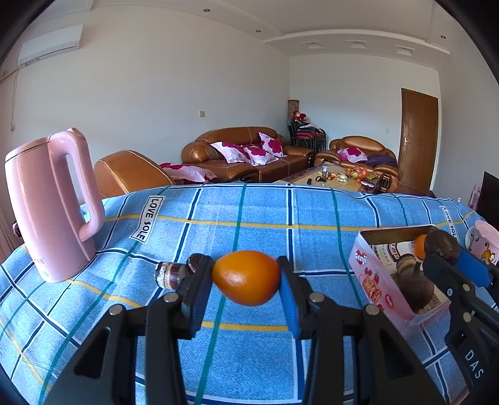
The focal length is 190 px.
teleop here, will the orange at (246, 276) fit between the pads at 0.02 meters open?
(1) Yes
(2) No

2

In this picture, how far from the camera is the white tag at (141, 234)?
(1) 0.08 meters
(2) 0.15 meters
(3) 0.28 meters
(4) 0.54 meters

3

